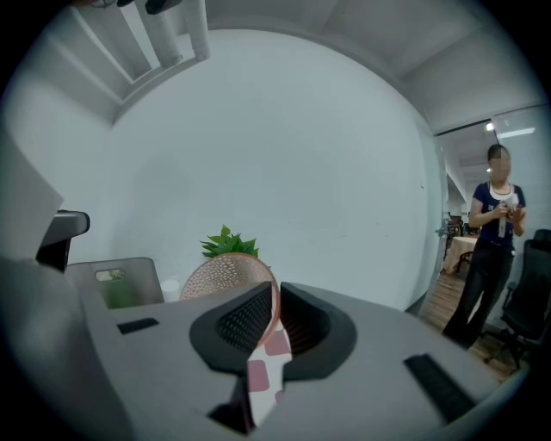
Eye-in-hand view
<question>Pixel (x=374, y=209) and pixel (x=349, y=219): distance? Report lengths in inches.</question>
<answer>7.6</answer>
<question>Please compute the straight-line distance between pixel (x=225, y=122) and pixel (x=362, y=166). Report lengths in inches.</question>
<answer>27.0</answer>
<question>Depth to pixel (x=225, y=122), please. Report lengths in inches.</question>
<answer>17.4</answer>
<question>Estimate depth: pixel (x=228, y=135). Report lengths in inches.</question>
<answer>17.6</answer>
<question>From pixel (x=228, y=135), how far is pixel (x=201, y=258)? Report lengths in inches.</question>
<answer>19.5</answer>
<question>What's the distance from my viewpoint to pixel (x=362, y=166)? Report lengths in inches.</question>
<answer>23.2</answer>
